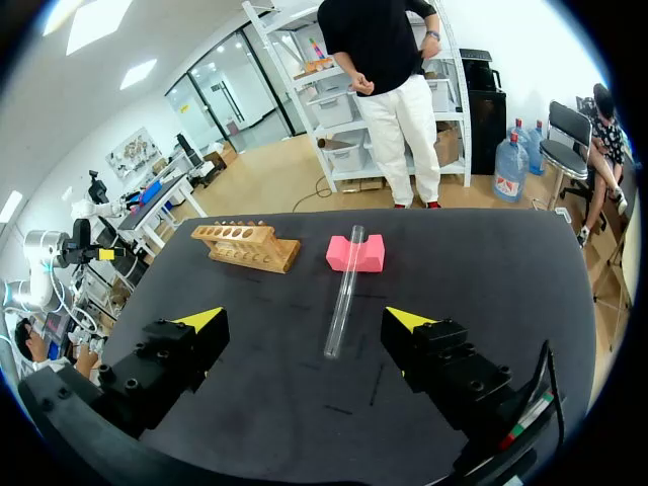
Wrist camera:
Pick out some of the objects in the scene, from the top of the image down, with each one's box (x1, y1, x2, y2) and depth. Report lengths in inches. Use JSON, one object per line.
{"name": "white metal shelf", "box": [292, 66, 344, 91], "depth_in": 47.1}
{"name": "white plastic bin", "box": [427, 79, 451, 112], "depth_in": 35.1}
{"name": "white plastic bin", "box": [307, 87, 353, 128], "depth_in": 49.7}
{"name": "white metal shelf", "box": [314, 101, 465, 138], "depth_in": 50.6}
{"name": "cardboard box", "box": [434, 123, 459, 167], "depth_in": 46.8}
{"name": "white plastic bin", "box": [324, 130, 367, 172], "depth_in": 61.0}
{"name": "cardboard box", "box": [220, 142, 238, 166], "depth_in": 150.2}
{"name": "white metal shelf", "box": [332, 154, 465, 181], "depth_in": 61.9}
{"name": "cardboard box", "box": [152, 158, 168, 175], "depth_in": 136.3}
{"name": "wooden test tube rack", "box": [191, 222, 301, 273], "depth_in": 16.3}
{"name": "clear glass test tube", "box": [324, 225, 364, 359], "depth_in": 11.3}
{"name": "pink block", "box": [326, 235, 385, 272], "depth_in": 11.3}

